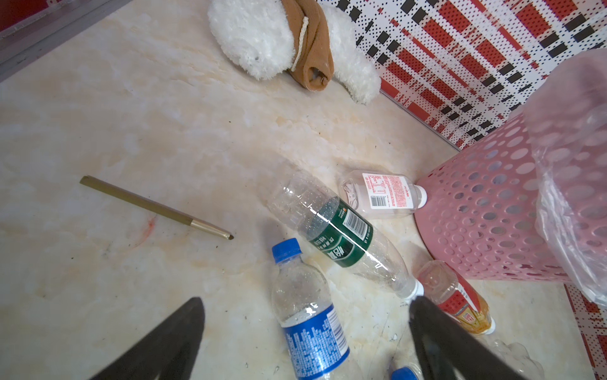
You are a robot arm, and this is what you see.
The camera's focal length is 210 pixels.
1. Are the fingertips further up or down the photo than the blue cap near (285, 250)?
Down
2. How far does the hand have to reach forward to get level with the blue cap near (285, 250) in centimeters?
11.2cm
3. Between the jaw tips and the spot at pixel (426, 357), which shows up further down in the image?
The spot at pixel (426, 357)
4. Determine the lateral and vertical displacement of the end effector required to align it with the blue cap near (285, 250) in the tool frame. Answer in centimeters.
Left: 2.2cm, then down: 6.9cm
